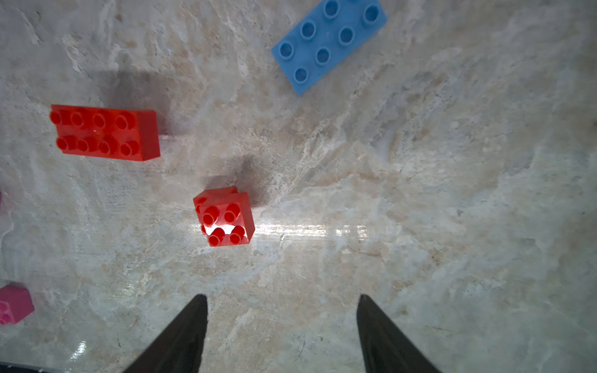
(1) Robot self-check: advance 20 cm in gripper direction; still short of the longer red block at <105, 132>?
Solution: no
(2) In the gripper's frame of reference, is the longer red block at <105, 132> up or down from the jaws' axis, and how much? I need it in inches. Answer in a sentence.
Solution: The gripper's vertical error to the longer red block at <105, 132>, expressed in its own frame, is 2.2 in up.
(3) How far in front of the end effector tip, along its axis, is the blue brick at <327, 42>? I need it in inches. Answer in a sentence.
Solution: The approach-axis offset between the TCP and the blue brick at <327, 42> is 3.5 in.
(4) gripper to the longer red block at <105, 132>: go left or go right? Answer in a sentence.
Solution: Measured against the claw, the longer red block at <105, 132> lies left.
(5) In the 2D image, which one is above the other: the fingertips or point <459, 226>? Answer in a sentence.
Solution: In the 2D image, point <459, 226> is above the fingertips.
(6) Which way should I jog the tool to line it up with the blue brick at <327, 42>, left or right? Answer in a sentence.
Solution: With the gripper as reference, the blue brick at <327, 42> sits to the right.
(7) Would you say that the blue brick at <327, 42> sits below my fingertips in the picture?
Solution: No.
